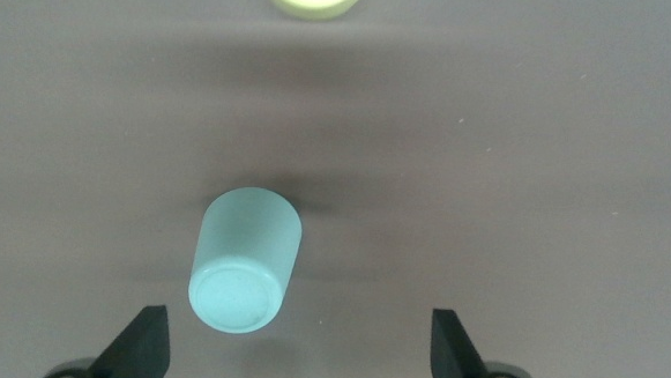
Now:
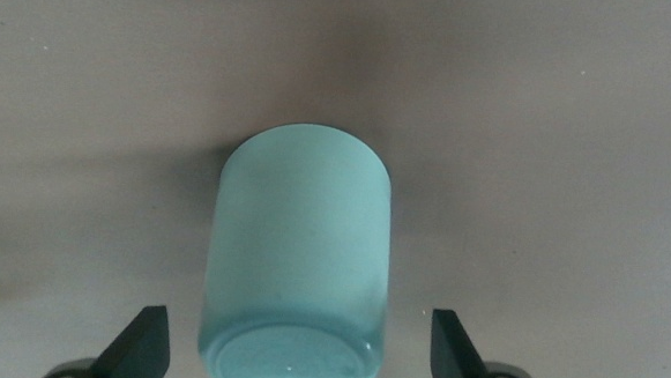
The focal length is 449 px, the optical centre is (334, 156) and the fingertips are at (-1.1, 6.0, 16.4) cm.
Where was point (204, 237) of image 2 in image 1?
[190, 251]
